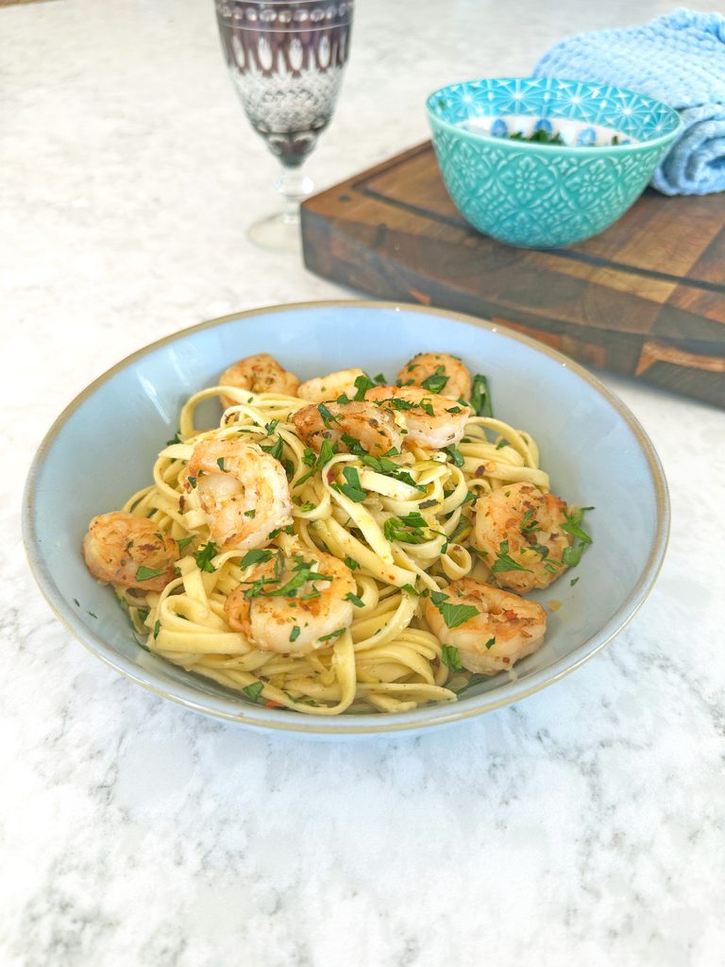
- Looking at the picture, what's the actual width of the linguine pasta near (345, 528)?
- About 6.0in.
- Planning a pinch grasp: is the cooked shrimp near (293, 602) narrower than the 0.9in finger gap? Write 1 for yes and 0 for no.
- 0
- Grasp planning: width of the turquoise patterned bowl near (538, 168)?
- About 4.1in.
- What's the span of the pasta in bowl near (352, 505) along its longest direction?
- About 8.8in.
- Now determine: the cooked shrimp near (293, 602) or the linguine pasta near (345, 528), which is farther from the camera?
- The linguine pasta.
